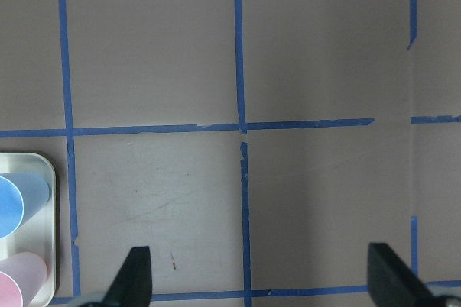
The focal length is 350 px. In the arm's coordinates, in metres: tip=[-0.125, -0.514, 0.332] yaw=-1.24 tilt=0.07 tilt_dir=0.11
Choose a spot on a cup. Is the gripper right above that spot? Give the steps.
Cup: pixel (8, 211)
Going straight down, the gripper lands at: (235, 157)
Error right in the image: about -0.307 m
Error up in the image: about -0.067 m
Image right, in the arm's axes = (cos(yaw), sin(yaw)) = (cos(-1.24), sin(-1.24)) = (0.325, -0.946)
Image up, in the arm's axes = (-sin(yaw), cos(yaw)) = (0.946, 0.325)
Move = error right * image right + error up * image up = -0.307 * (0.325, -0.946) + (-0.067) * (0.946, 0.325) = (-0.163, 0.269) m
Goal = tip + move = (-0.125, -0.514) + (-0.163, 0.269) = (-0.288, -0.245) m
Length of the move = sqrt((-0.163)^2 + 0.269^2) = 0.315 m
Lined up (within 0.02 m)? 0.315 >= 0.02, so no
